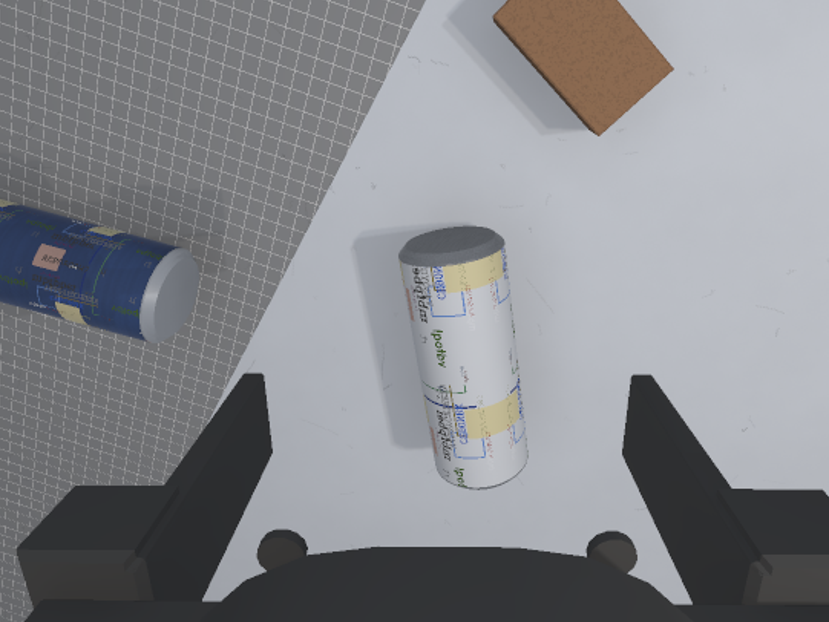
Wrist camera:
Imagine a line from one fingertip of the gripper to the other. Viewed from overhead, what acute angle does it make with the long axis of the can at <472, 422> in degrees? Approximately 82 deg
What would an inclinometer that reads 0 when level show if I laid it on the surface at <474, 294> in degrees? Approximately 24 deg
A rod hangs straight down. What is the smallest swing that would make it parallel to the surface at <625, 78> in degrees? Approximately 90 deg
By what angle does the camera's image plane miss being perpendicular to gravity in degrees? Approximately 25 deg
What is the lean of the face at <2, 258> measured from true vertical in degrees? Approximately 68 deg
